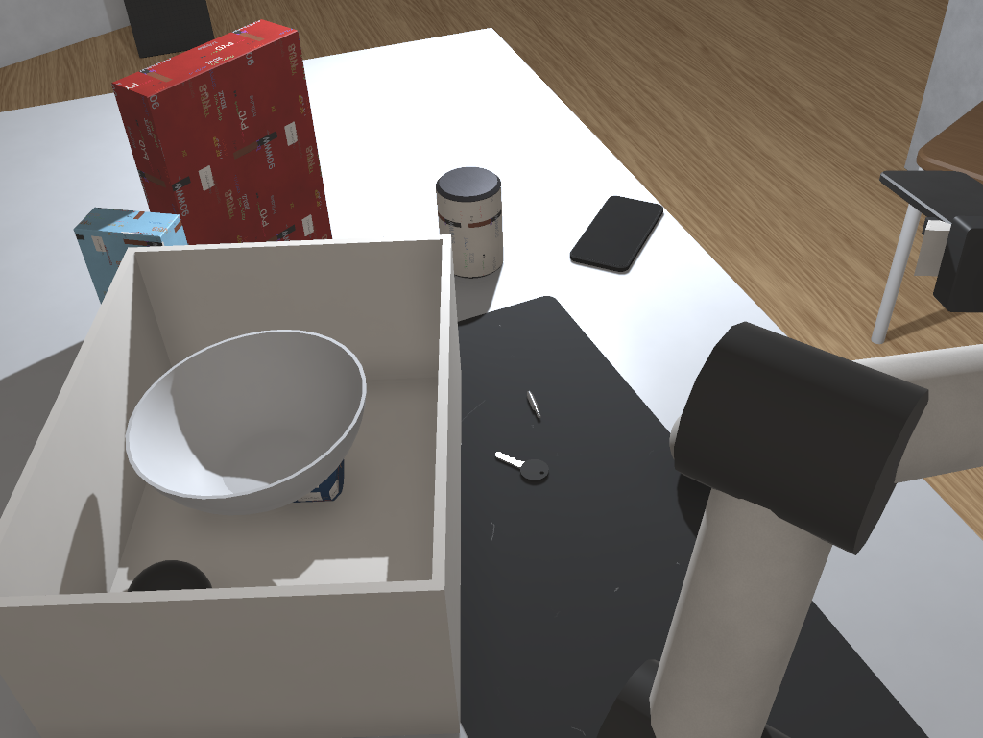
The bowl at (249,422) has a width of 19.1 cm.
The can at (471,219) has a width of 7.1 cm.
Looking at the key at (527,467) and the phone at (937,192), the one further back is the key.
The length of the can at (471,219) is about 12.5 cm.
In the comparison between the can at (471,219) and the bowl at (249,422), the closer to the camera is the bowl.
